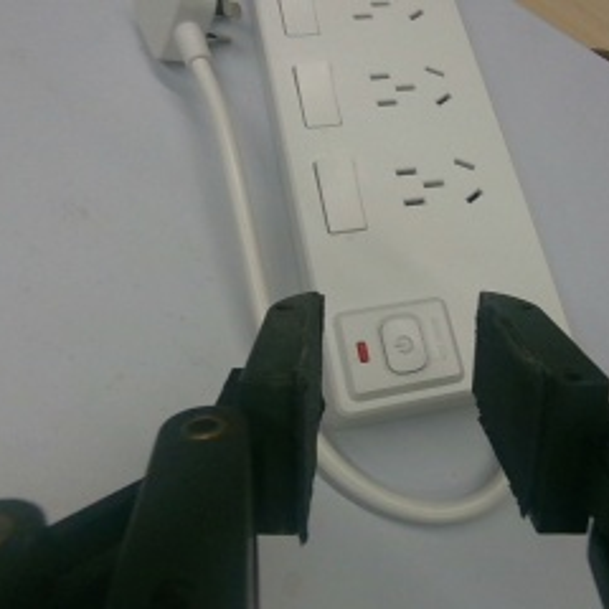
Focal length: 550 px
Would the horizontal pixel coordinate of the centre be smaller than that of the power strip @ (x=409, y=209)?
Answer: yes
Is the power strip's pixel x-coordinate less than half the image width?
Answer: no
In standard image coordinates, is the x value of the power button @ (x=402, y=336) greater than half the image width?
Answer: yes
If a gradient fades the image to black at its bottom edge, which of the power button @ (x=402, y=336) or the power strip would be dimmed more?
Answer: the power button
